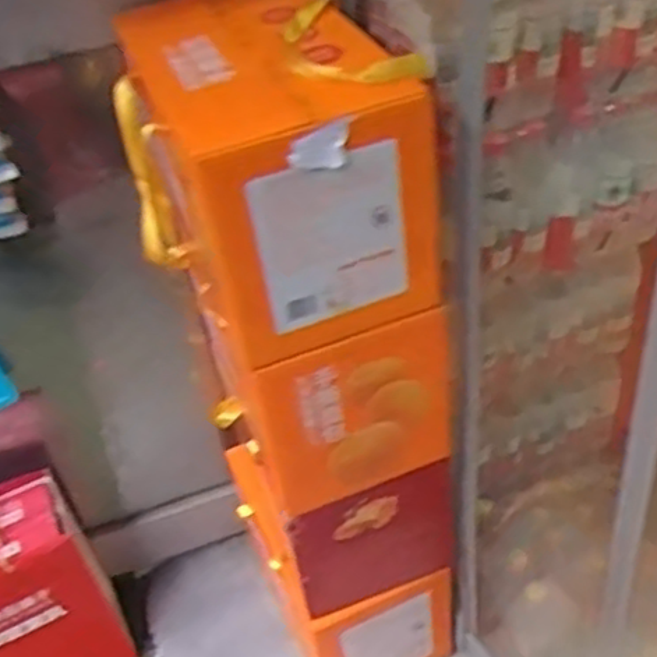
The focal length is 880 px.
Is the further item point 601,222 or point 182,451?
point 182,451

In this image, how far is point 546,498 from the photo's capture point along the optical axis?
155.6cm

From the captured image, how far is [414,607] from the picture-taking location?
140.3 cm

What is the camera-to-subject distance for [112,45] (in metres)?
1.183

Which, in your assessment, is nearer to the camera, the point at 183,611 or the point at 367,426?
the point at 367,426

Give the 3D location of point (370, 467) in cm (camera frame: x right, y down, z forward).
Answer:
(5.6, 18.5, 116.0)

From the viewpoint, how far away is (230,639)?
1.681 metres

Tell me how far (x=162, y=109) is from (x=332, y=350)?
1.063 ft

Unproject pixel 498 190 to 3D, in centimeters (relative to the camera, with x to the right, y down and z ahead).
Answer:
(21.7, -17.6, 111.4)

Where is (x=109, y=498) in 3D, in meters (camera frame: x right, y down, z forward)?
(-0.472, 0.367, 1.898)

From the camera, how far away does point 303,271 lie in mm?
900

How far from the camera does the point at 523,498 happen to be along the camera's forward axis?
5.111ft

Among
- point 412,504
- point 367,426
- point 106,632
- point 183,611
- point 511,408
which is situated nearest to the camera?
point 367,426

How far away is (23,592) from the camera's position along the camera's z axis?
1467 mm

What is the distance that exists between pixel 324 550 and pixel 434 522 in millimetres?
170

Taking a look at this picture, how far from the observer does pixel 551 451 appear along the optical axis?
5.081 feet

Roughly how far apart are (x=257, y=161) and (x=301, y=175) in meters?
0.048

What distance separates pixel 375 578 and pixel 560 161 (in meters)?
0.666

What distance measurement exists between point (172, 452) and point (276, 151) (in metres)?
1.184

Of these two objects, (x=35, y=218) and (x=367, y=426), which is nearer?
(x=367, y=426)

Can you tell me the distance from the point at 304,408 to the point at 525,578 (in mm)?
609

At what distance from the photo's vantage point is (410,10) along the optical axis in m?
1.019

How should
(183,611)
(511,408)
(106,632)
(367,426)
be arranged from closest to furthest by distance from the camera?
1. (367,426)
2. (511,408)
3. (106,632)
4. (183,611)
